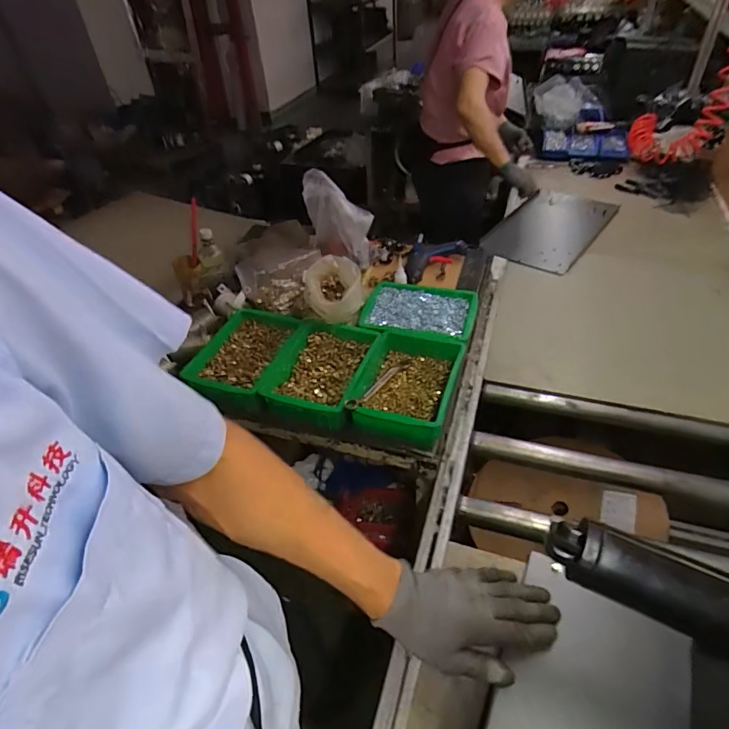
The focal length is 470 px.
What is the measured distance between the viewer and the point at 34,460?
19.0 cm

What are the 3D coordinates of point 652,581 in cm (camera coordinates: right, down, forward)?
(20.0, 15.0, 32.6)

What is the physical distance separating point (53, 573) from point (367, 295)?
41.51 inches

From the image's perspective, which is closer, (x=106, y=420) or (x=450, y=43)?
(x=106, y=420)

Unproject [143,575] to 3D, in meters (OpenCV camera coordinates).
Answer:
(-0.106, 0.101, 0.225)

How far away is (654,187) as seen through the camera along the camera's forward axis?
5.462ft

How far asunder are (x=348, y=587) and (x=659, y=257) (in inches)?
54.47

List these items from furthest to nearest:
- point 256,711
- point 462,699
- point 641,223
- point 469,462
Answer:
point 641,223, point 469,462, point 462,699, point 256,711

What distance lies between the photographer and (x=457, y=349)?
3.195 ft

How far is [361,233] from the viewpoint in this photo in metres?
1.239

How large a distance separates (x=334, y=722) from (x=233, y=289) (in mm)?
1029

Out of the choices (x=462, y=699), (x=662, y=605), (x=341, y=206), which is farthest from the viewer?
(x=341, y=206)

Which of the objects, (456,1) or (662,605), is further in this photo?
(456,1)

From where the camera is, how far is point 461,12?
1.459m

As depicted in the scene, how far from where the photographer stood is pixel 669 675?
44.3 cm

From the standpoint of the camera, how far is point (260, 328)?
1098mm

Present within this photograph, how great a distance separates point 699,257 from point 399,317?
0.962m

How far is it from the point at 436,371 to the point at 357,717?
0.784 metres

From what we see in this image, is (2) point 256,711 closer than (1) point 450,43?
Yes

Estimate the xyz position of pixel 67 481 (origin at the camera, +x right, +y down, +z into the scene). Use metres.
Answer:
(-0.129, 0.051, 0.205)

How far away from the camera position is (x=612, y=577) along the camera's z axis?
335 mm

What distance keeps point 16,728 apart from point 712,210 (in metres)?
1.971

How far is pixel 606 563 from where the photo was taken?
33.4cm
